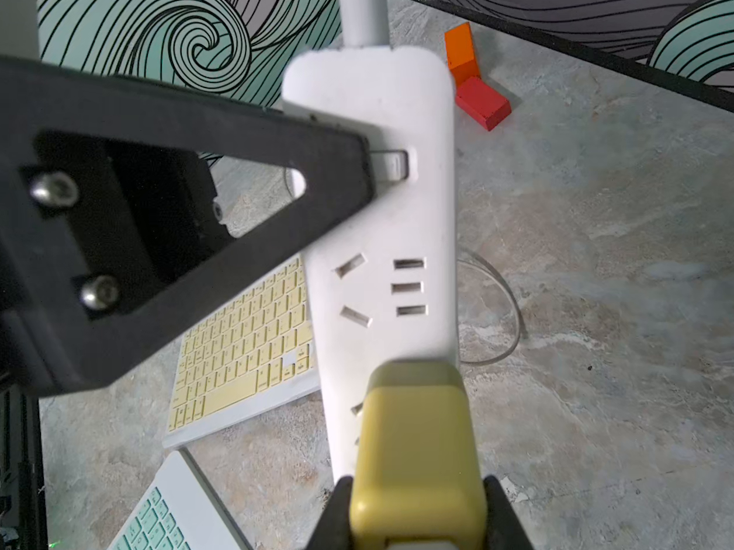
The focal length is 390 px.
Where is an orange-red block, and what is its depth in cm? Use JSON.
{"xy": [457, 38], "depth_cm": 42.4}
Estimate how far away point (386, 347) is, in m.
0.111
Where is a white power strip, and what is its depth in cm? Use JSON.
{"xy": [380, 267], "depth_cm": 10.6}
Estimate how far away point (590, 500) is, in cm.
24.0
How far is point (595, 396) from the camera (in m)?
0.259
